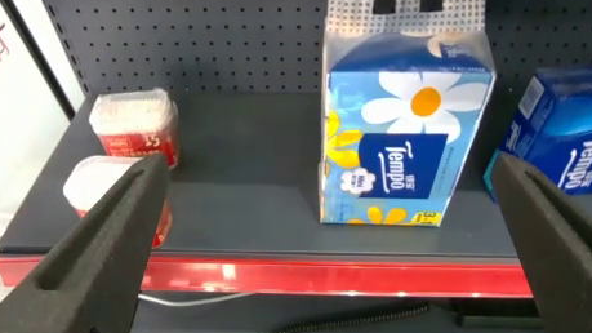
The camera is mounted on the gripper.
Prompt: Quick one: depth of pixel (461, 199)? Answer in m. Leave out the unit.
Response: 0.506

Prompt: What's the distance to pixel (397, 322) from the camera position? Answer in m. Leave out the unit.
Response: 0.789

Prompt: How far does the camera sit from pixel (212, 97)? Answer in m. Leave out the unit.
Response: 0.653

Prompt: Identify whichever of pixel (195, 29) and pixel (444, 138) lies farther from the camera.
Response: pixel (195, 29)

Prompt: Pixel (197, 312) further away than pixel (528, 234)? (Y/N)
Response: Y

